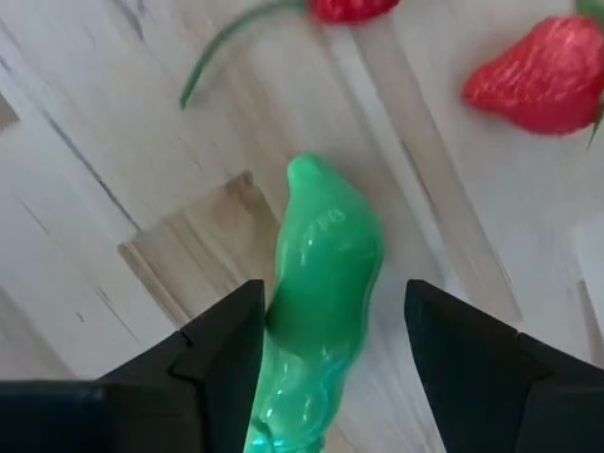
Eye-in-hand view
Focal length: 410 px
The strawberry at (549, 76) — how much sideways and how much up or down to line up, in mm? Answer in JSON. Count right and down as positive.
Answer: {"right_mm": 54, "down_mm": -57}
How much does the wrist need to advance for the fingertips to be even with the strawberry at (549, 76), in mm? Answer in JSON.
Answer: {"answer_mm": 18}
